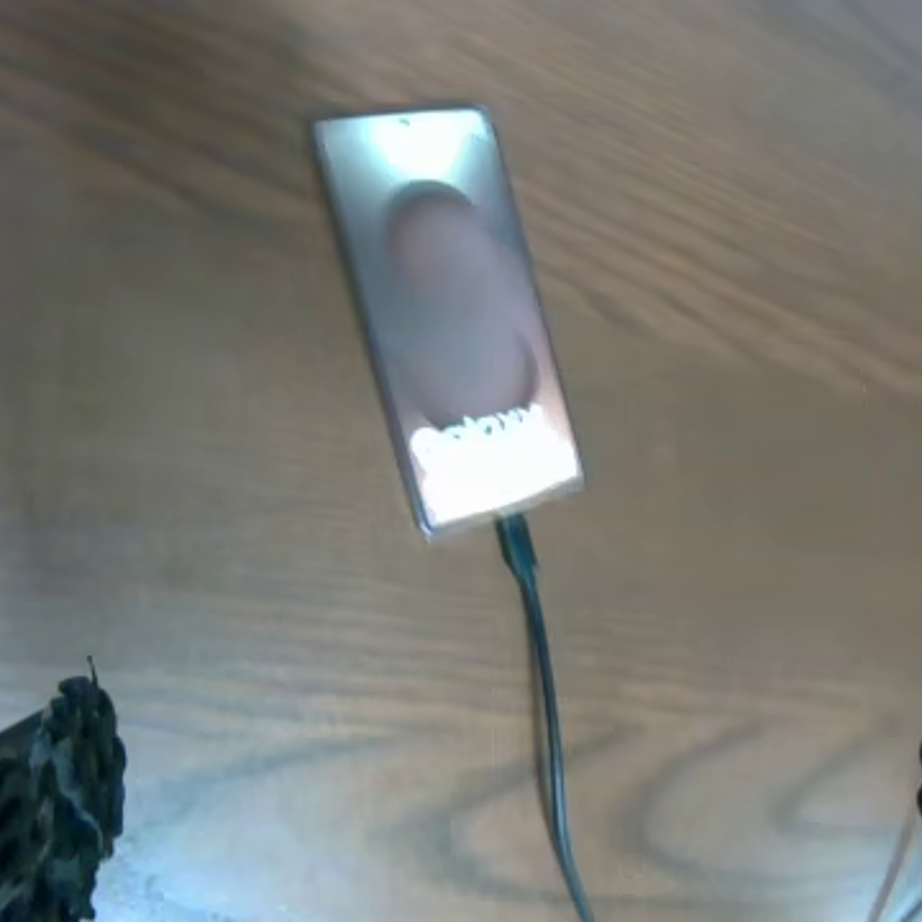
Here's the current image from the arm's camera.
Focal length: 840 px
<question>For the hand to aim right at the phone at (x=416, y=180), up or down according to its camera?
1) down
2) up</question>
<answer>2</answer>
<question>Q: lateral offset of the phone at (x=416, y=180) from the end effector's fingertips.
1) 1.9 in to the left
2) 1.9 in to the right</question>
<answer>1</answer>
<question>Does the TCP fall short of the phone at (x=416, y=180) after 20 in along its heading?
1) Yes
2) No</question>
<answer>2</answer>
